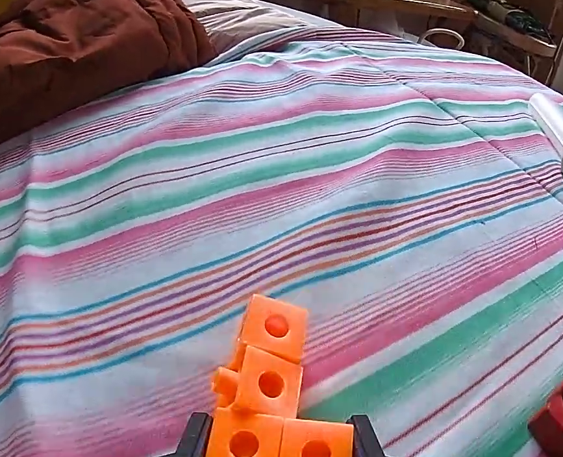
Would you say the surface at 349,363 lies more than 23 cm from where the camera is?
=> no
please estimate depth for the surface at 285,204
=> 20.3 cm
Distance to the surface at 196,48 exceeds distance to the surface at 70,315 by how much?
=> 23.6 cm
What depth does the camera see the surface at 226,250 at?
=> 17.5 cm
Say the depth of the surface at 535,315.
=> 15.6 cm
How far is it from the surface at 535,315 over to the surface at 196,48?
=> 37.6 cm
